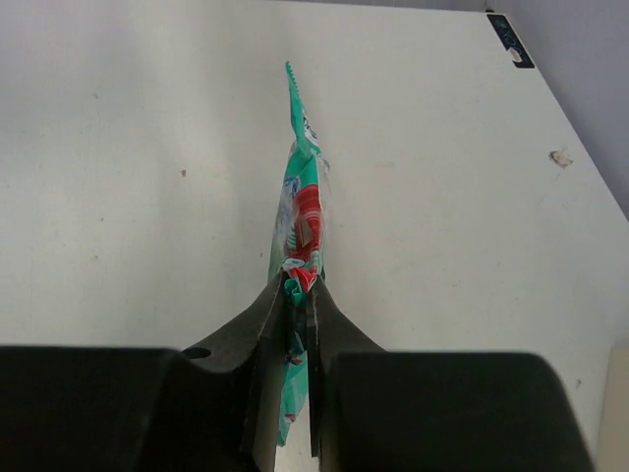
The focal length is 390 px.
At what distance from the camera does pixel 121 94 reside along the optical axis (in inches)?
14.91

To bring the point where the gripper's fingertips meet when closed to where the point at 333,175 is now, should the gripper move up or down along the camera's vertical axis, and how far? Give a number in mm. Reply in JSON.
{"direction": "up", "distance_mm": 84}

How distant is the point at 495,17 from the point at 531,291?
0.44 m

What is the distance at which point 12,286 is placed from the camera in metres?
0.28

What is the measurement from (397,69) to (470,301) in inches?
11.81

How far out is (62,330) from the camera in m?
0.28

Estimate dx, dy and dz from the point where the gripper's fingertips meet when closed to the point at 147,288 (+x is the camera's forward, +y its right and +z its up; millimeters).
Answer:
(156, -127, -21)

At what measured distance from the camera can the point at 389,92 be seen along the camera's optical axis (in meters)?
0.46

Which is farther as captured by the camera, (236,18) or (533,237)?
(236,18)

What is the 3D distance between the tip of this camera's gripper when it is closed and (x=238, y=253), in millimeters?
194

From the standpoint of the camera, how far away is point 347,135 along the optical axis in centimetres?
41.6

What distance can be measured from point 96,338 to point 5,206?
0.453 ft

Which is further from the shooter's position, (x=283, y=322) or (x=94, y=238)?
(x=94, y=238)

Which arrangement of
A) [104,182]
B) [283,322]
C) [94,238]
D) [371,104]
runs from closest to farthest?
[283,322] → [94,238] → [104,182] → [371,104]

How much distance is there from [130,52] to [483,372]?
1.561 ft

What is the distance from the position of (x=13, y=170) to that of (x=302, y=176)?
301 millimetres

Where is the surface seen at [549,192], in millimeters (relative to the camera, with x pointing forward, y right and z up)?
(444, 274, 58)

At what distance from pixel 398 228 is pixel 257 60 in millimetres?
250

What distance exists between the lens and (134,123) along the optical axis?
0.37m

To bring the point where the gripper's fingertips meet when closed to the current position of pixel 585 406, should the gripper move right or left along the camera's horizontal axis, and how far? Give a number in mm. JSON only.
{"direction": "right", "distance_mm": 28}

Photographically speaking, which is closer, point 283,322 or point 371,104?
point 283,322

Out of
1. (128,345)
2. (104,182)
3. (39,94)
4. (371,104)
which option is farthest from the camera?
(371,104)

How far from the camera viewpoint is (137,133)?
364mm

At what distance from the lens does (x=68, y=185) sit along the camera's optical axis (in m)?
0.33

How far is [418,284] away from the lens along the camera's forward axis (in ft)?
1.17

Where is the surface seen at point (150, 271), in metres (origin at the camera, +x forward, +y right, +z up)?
(0.311, -0.133, -0.024)

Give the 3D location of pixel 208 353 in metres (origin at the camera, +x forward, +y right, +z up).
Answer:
(0.074, -0.020, -0.021)
